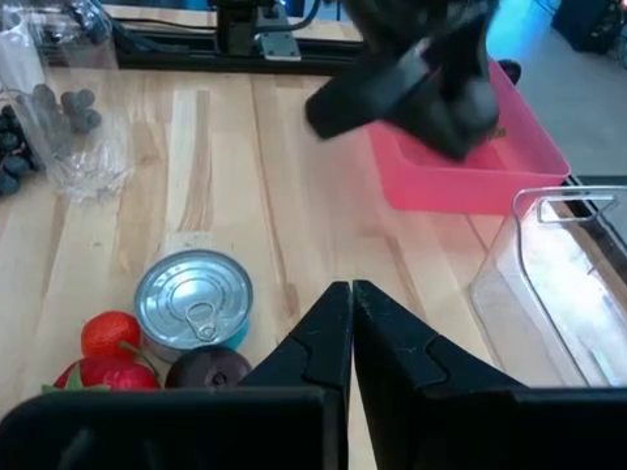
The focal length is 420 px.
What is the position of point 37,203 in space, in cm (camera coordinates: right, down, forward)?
(-25.3, -2.9, 39.0)

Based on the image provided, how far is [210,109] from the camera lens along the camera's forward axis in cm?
52.0

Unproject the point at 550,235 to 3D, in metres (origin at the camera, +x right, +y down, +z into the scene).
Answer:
(0.258, 0.001, 0.457)

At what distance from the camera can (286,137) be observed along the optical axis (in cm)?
50.4

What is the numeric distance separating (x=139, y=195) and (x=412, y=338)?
1.287ft

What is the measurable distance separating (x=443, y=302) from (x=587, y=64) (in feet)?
10.761

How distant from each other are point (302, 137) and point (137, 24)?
0.319m

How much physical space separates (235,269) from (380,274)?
136 millimetres

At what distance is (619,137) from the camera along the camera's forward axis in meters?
2.276

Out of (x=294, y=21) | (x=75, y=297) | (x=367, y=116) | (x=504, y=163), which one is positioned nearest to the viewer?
(x=367, y=116)

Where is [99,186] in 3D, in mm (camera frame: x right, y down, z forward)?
(-202, -46, 404)

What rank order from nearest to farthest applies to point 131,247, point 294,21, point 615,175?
point 131,247 → point 294,21 → point 615,175

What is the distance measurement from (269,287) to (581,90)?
2.944 m

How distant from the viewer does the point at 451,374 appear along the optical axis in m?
0.062

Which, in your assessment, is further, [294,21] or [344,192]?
[294,21]

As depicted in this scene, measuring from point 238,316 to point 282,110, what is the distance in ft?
1.035

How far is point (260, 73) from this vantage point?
1.926 feet

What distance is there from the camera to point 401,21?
0.812 feet

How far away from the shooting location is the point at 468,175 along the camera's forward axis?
41.1 centimetres

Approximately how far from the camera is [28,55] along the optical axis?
0.983 ft

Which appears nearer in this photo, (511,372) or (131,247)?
(511,372)

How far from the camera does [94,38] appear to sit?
317 millimetres

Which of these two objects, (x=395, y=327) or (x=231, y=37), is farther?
(x=231, y=37)
